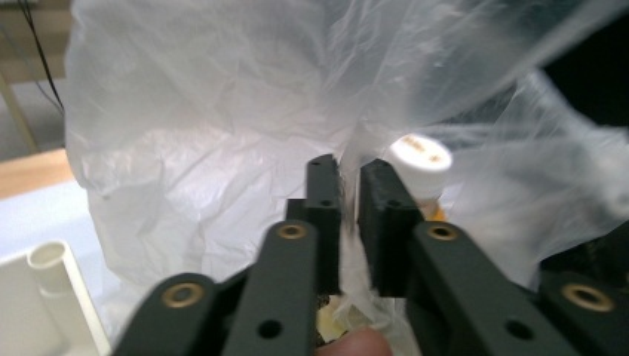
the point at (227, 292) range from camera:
2.5 in
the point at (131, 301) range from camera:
9.1 in
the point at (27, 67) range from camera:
44.6 in
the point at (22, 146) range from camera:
53.9 in
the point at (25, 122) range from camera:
48.6 in
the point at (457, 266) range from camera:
2.4 in
